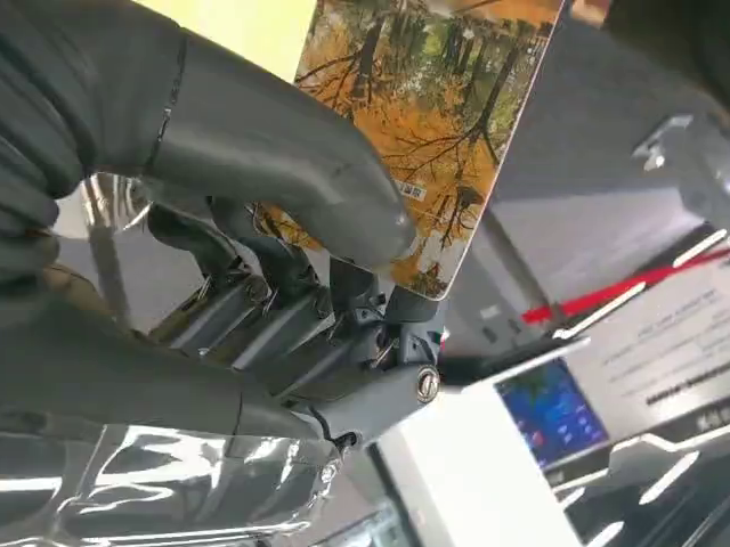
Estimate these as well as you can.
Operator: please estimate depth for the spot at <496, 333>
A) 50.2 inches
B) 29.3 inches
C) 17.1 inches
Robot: A
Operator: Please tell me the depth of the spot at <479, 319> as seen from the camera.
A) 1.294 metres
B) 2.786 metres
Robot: A
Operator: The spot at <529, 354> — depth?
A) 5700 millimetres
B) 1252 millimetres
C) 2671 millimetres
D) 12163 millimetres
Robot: B
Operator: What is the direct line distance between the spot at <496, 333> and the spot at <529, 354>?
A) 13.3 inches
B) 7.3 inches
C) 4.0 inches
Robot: C
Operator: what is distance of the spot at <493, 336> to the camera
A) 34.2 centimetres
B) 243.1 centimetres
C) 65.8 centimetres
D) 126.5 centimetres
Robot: D
